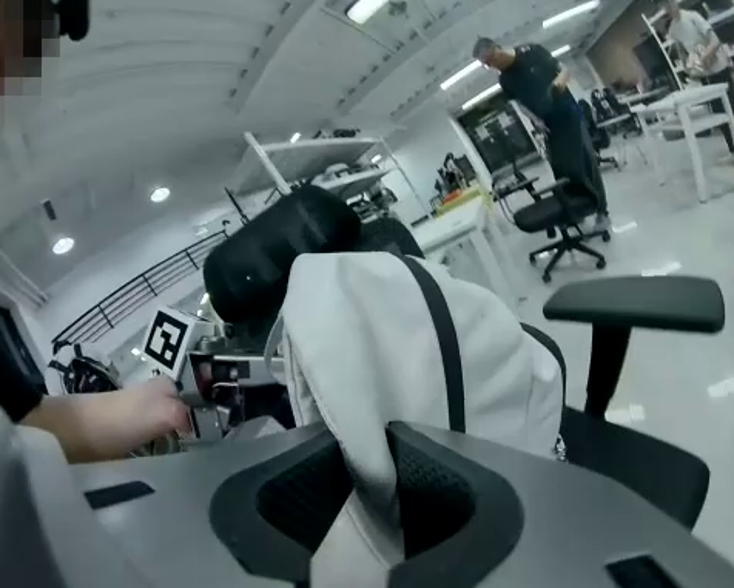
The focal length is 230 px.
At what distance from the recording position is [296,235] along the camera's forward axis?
48.6cm

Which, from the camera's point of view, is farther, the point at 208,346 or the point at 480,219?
the point at 480,219

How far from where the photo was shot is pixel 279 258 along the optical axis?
48.3 cm

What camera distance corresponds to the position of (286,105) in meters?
2.406

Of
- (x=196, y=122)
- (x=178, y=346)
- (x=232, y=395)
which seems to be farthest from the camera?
(x=196, y=122)

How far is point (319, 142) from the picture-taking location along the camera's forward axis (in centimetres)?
184.8

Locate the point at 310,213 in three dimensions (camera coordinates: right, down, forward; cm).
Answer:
(-11.9, -17.1, 47.7)

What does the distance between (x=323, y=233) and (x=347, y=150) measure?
2402mm

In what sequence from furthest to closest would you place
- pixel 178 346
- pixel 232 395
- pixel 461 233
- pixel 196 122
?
pixel 196 122 → pixel 461 233 → pixel 232 395 → pixel 178 346

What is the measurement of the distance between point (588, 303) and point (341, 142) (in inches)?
96.37

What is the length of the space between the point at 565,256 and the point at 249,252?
220.4 centimetres

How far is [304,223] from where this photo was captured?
1.581 feet

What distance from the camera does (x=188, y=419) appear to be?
0.203 meters

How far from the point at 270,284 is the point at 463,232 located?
2.590ft

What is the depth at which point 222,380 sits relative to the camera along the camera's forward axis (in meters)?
0.218

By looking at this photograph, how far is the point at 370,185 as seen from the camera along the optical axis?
9.582ft

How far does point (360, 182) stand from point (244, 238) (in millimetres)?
2129

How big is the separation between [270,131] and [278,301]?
294.7cm

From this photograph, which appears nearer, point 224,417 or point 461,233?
point 224,417

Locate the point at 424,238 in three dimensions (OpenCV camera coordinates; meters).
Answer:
(0.294, -0.286, 1.157)

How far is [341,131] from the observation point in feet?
7.615

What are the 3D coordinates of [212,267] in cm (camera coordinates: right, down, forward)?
(-31.5, -5.6, 42.5)

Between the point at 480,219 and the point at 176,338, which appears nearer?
the point at 176,338
